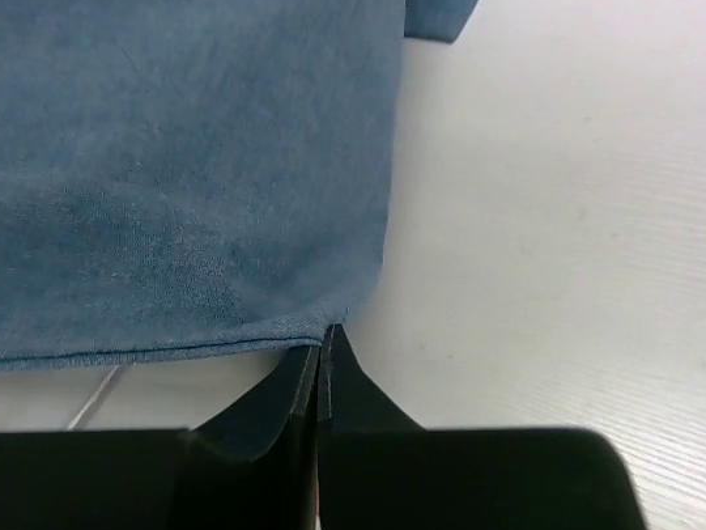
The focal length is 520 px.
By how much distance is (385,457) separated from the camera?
0.106 feet

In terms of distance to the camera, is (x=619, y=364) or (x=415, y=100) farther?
(x=415, y=100)

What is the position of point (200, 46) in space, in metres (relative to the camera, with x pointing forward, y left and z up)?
(0.231, 0.068, 0.098)

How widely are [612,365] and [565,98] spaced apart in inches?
6.57

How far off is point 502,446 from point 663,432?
0.248m

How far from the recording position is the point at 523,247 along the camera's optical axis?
0.952 ft

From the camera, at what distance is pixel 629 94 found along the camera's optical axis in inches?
12.16

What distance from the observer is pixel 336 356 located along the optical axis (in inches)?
4.50

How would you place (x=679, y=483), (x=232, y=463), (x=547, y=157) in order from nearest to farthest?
1. (x=232, y=463)
2. (x=679, y=483)
3. (x=547, y=157)

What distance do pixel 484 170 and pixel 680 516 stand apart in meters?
0.201

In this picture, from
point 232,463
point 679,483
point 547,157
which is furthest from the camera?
point 547,157

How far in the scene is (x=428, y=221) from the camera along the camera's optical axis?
314mm

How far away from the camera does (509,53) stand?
0.349 meters

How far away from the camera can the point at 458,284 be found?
29.3 cm

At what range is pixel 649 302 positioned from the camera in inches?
10.17

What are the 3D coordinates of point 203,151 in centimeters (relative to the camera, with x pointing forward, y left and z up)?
(22.1, 6.4, 4.9)

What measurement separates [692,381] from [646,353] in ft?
0.071

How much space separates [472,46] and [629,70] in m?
0.102

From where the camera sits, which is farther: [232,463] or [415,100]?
[415,100]

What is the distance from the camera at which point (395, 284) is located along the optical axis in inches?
11.98

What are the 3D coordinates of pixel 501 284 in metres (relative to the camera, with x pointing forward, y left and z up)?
(0.285, -0.081, -0.011)

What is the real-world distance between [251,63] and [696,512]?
27.3 centimetres
